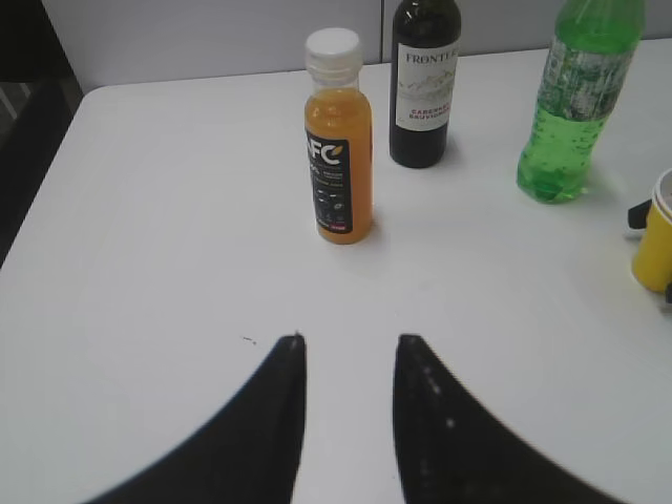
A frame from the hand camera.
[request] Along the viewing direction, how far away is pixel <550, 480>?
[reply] Pixel <550, 480> sits about 66 millimetres away.
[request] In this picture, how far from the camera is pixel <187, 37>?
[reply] Depth: 635 millimetres.
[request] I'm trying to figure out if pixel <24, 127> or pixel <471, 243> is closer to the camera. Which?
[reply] Closer: pixel <471, 243>
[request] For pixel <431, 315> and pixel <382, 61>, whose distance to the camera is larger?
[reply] Pixel <382, 61> lies farther out.
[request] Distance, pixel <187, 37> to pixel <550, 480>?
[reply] It comes to 667 millimetres.
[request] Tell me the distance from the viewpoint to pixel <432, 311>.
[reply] It's 420 millimetres away.
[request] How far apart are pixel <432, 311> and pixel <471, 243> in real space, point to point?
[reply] Somewhere around 87 millimetres.
